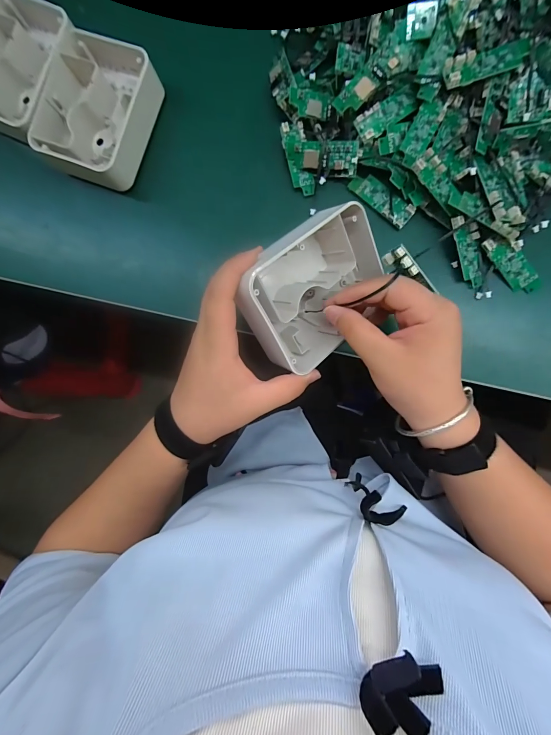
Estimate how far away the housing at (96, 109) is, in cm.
33.9
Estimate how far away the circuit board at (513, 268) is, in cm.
30.5
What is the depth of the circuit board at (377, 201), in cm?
32.1
